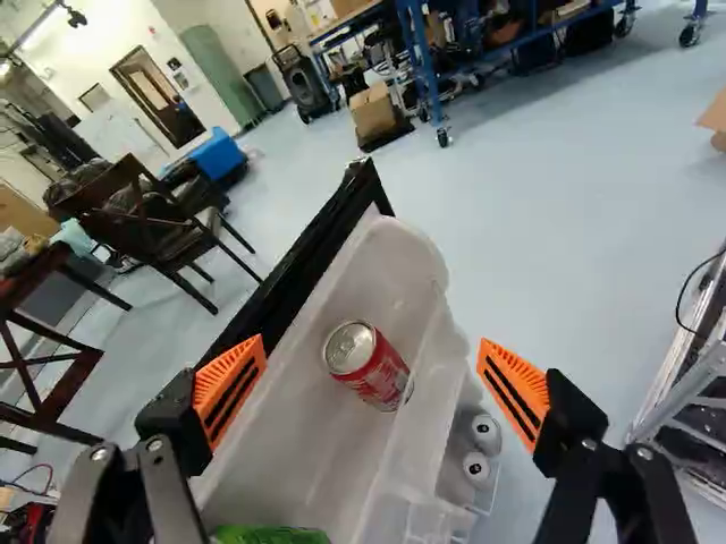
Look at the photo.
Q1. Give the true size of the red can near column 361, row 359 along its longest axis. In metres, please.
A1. About 0.09 metres

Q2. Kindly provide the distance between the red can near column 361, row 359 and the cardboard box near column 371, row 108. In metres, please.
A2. About 2.75 metres

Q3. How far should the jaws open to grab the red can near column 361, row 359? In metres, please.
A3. About 0.05 metres

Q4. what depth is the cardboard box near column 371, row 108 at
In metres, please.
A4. About 2.44 metres

